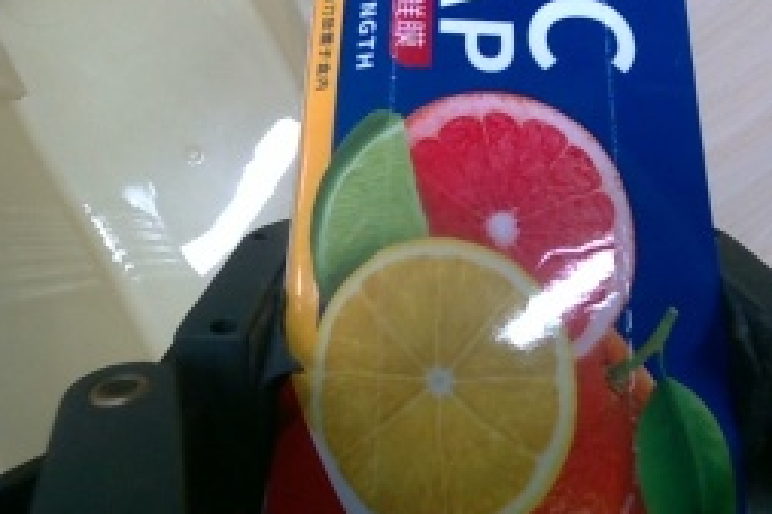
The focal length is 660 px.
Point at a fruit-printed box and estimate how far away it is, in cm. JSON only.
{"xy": [509, 448], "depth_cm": 7.5}
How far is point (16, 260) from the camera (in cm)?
26.7
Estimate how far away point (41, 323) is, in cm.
26.0
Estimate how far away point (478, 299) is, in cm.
7.9
